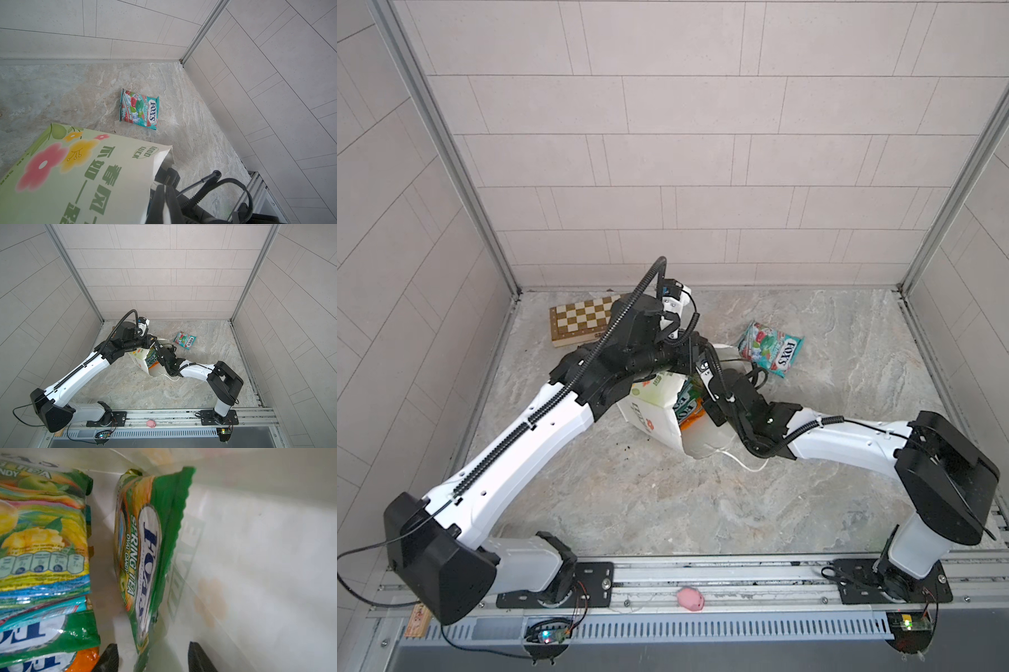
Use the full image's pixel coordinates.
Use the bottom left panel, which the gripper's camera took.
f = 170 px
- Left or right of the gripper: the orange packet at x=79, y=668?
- Left
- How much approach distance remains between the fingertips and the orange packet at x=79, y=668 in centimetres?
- 1.6 cm
